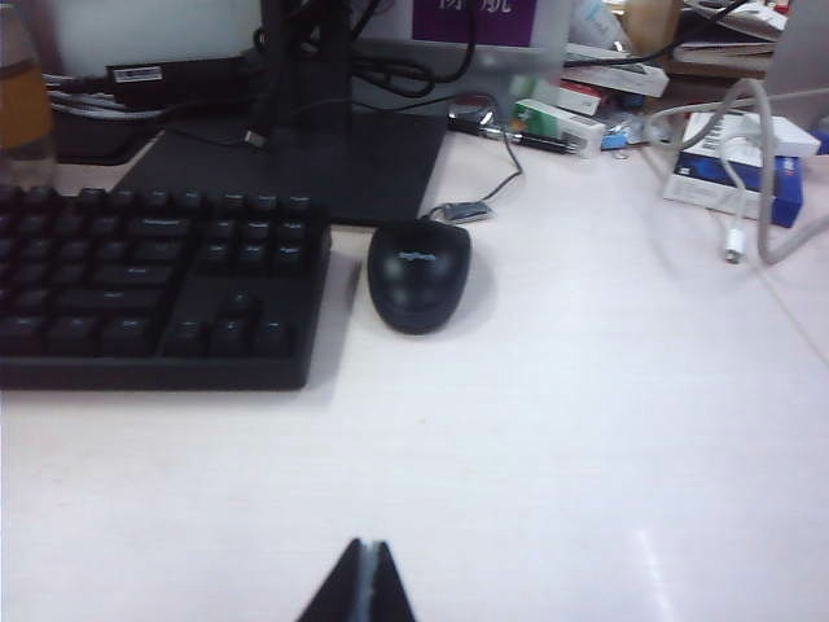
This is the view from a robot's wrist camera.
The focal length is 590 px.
distance from camera to the black mouse ... 32.7 centimetres.
end effector lateral offset to the black mouse ... 0.4 centimetres to the right.
